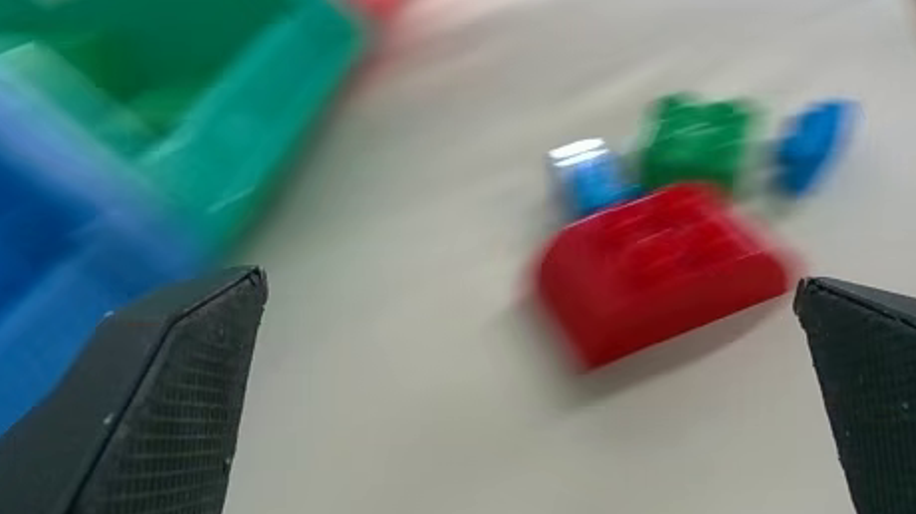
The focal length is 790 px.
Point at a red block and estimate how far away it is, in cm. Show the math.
Location: (662, 265)
Endpoints: (548, 309), (752, 229)
Size in pixels = sqrt((752 - 548)**2 + (309 - 229)**2) = 219 px
Actual size ~ 5.6 cm
Depth = focal length * actual size / size in pixels = 790 * 5.6 / 219 = 20.2 cm
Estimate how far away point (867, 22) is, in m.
0.326
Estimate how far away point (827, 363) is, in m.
0.094
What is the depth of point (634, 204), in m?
0.211
